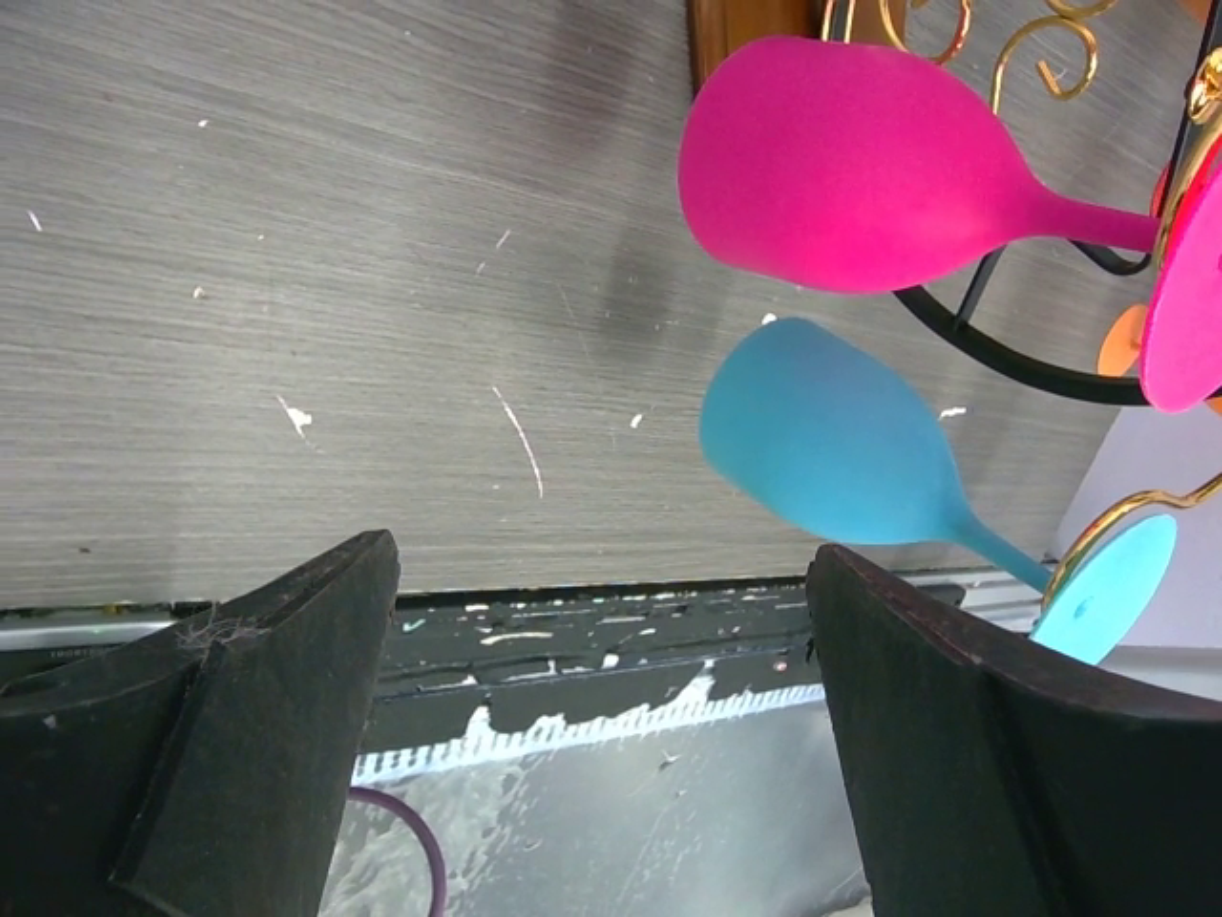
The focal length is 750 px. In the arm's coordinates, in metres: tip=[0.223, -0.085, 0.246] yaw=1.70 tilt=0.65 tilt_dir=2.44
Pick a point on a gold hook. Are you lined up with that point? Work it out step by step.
Gold hook: at (1142, 497)
Where the gripper would land if it went straight down: (346, 291)
Error right in the image ≈ 0.181 m
Error up in the image ≈ -0.027 m
Image right, in the arm's axes = (cos(yaw), sin(yaw)) = (cos(1.70), sin(1.70)) = (-0.129, 0.992)
Image up, in the arm's axes = (-sin(yaw), cos(yaw)) = (-0.992, -0.129)
Move = error right × image right + error up × image up = 0.181 × (-0.129, 0.992) + (-0.027) × (-0.992, -0.129) = (0.003, 0.183) m
Target = tip + move = (0.223, -0.085) + (0.003, 0.183) = (0.226, 0.098) m
Distance to move = √(0.003² + 0.183²) = 0.183 m
Lined up (within 0.02 m)? 0.183 ≥ 0.02, so no
